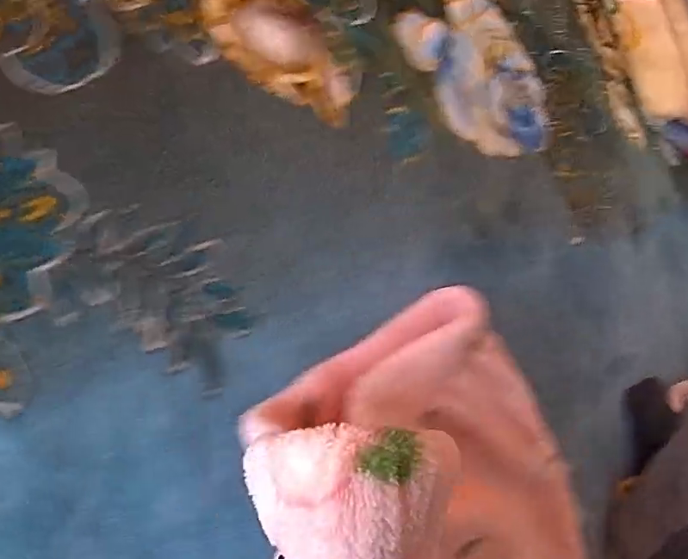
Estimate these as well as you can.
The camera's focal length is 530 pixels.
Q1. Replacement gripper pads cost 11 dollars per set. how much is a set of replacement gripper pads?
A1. A set costs 11 dollars.

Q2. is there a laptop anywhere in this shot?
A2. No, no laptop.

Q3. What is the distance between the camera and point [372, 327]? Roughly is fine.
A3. 30 centimeters

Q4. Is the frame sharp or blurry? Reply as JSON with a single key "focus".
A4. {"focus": "blurry"}

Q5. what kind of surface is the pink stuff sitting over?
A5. It's over a blue-teal fabric with a floral or leafy pattern.

